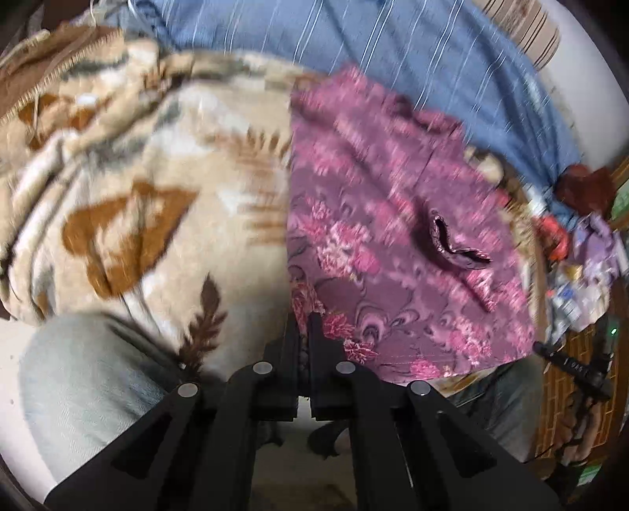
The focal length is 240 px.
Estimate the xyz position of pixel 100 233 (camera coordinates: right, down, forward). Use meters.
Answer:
(-0.181, -0.022, 0.157)

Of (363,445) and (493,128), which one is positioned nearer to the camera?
(363,445)

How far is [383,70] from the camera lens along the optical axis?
376 mm

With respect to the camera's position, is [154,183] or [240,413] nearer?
[240,413]

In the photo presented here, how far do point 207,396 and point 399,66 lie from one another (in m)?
0.580

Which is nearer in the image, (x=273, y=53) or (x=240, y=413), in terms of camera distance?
(x=240, y=413)

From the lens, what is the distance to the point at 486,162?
17.14 inches

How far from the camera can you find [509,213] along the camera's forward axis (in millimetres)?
427

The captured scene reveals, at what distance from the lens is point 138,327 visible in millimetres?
146

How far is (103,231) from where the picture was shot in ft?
0.521

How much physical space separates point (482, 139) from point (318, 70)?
0.427 m

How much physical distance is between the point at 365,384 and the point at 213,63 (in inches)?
18.06

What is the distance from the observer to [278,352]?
8.8 centimetres

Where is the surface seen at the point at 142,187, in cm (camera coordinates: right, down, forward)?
(-15.4, -6.7, 18.6)

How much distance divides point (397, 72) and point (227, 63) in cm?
33.8

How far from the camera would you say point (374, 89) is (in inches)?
14.55

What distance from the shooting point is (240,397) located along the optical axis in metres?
0.060

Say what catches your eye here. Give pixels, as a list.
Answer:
- blue striped bedsheet [393,51]
- purple floral-print fabric garment [393,236]
